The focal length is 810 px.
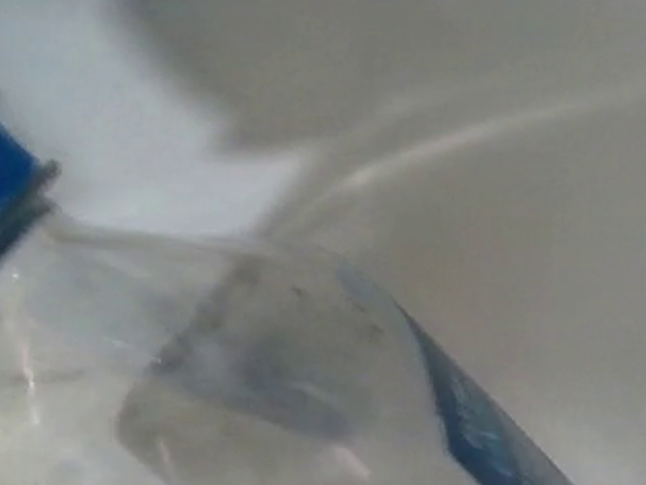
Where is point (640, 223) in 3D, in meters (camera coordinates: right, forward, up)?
(0.044, 0.110, 0.003)

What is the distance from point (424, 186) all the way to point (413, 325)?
0.062ft

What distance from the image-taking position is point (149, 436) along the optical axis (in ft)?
0.343

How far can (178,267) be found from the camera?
10.0 cm

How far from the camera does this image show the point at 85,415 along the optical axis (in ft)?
0.336

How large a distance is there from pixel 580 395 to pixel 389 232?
4.0cm

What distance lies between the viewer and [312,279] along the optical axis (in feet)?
0.339

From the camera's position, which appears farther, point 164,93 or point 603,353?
point 603,353

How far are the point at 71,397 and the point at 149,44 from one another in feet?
0.144

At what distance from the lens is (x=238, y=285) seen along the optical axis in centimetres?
10.2

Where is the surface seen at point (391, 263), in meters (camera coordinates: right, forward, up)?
(0.009, 0.105, -0.003)

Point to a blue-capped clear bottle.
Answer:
(279, 459)

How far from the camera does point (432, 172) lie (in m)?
0.102

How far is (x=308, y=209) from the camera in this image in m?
0.101

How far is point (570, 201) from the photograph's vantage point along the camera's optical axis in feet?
0.351
